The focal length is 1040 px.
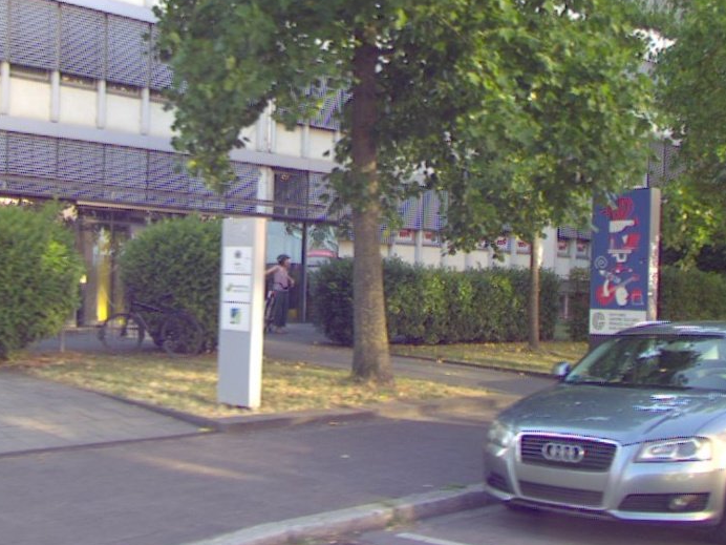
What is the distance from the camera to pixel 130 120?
27.5 meters

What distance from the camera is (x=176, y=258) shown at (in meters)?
16.4

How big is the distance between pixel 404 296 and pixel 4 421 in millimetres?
12109

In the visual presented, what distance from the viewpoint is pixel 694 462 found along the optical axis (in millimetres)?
6925

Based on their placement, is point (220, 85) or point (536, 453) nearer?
point (536, 453)

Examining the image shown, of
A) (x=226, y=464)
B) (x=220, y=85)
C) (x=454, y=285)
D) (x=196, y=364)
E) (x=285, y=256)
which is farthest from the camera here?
(x=285, y=256)

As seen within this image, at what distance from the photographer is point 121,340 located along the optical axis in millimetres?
18132

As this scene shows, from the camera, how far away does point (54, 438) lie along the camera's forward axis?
357 inches

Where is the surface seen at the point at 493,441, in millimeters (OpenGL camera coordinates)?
(902, -1164, -7671)

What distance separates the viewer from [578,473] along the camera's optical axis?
7.08 meters

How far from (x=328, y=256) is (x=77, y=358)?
7.34 m

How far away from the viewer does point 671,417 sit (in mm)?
7124

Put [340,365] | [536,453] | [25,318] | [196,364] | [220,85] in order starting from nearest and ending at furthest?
[536,453] < [220,85] < [25,318] < [196,364] < [340,365]

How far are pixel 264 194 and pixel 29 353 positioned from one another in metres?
16.5

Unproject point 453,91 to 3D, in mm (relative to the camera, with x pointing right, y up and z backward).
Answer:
(1079, 2159, -13465)

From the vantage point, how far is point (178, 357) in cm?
1557

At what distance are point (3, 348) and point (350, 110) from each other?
18.4 ft

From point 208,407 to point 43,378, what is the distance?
2430mm

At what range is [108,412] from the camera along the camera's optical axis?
412 inches

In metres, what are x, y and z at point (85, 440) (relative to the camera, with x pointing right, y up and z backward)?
(-2.50, -1.46, -9.10)

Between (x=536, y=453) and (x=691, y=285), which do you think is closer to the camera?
(x=536, y=453)

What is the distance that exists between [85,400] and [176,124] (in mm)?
3623

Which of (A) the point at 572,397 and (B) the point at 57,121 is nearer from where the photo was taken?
(A) the point at 572,397
